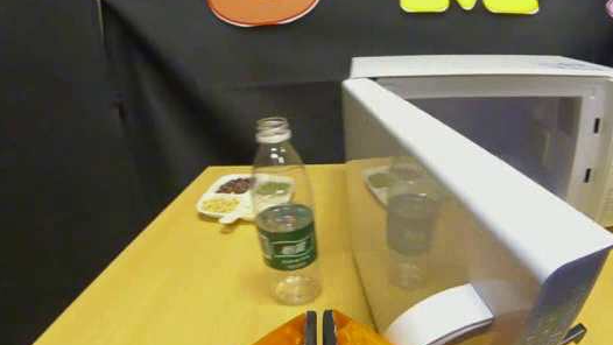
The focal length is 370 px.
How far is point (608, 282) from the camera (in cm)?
31.9
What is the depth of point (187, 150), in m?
0.84
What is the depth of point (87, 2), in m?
0.63
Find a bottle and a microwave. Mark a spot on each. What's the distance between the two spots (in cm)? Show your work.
Bottle: at (283, 185), depth ≈ 33.4 cm
Microwave: at (552, 110), depth ≈ 44.7 cm
Gap across the image ≈ 36.5 cm
Depth gap = 44.7 − 33.4 = 11.3 cm
Straight-line distance = √(gap across the image² + depth gap²) = √(36.5² + 11.3²) = 38.2 cm
